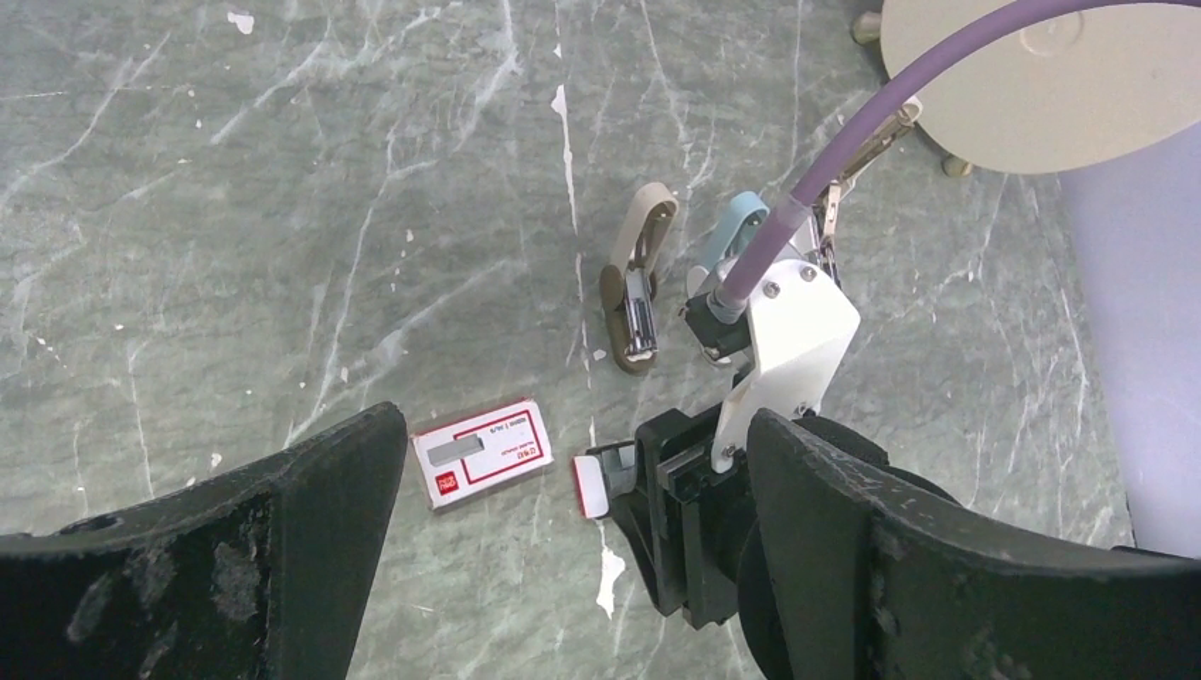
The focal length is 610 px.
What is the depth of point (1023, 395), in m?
0.569
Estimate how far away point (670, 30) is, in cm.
44.5
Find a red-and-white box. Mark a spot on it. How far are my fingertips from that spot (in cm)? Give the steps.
Where the fingertips would meet: pixel (573, 415), depth: about 14.9 cm
Red-and-white box: pixel (477, 452), depth: about 31.5 cm
Ahead = object depth - fingertip depth = 31.5 - 14.9 = 16.6 cm
Right of the fingertips: about -5.6 cm
Down from the fingertips: about 3.9 cm
Distance = sqrt(ahead^2 + right^2 + down^2) = sqrt(16.6^2 + (-5.6)^2 + 3.9^2) = 17.9 cm
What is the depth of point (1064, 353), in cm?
61.4
